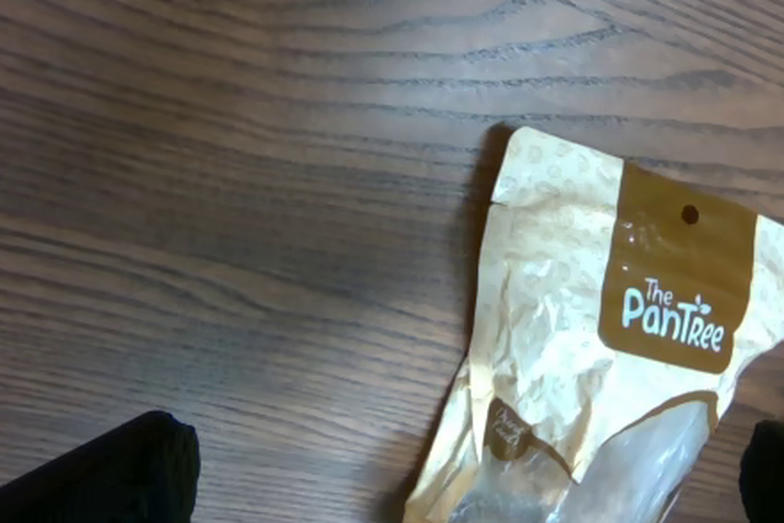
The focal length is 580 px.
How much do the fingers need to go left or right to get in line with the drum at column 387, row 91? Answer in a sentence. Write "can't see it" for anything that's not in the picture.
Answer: can't see it
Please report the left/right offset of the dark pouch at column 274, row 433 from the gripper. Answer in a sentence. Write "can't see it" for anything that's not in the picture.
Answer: can't see it
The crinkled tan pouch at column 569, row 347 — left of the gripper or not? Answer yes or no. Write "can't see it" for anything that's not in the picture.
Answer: no
